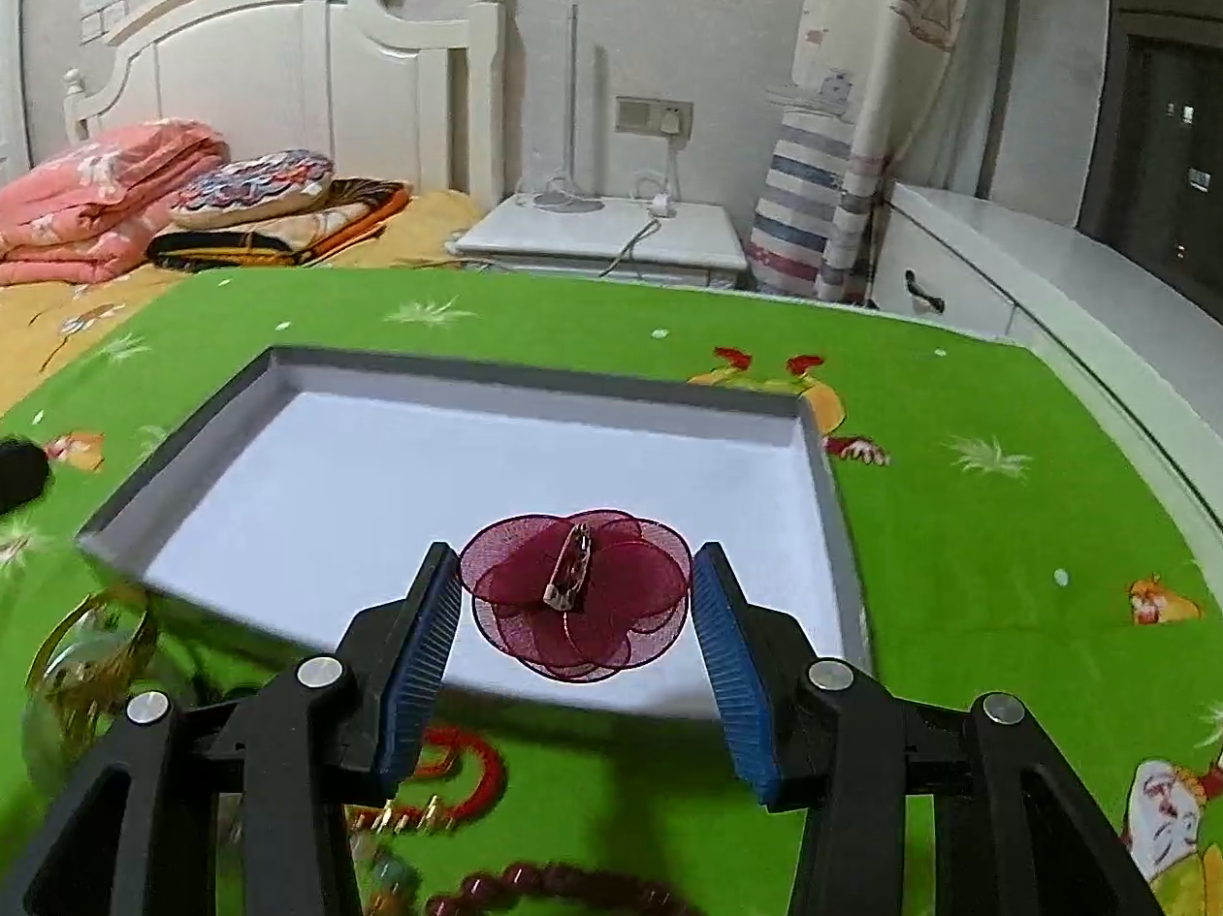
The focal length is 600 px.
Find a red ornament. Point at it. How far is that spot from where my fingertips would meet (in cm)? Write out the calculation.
Where the fingertips would meet: pixel (579, 579), depth ≈ 12.9 cm
Red ornament: pixel (583, 597), depth ≈ 11.1 cm
Ahead = object depth - fingertip depth = 11.1 - 12.9 = -1.8 cm
Right of the fingertips ≈ 0.1 cm
Down from the fingertips ≈ -0.1 cm
Total distance = √(ahead² + right² + down²) = √((-1.8)² + 0.1² + (-0.1)²) = 1.8 cm
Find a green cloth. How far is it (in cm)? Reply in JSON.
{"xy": [998, 571], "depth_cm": 21.6}
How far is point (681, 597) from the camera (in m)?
0.112
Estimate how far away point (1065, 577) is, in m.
0.207
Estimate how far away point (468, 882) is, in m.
0.121
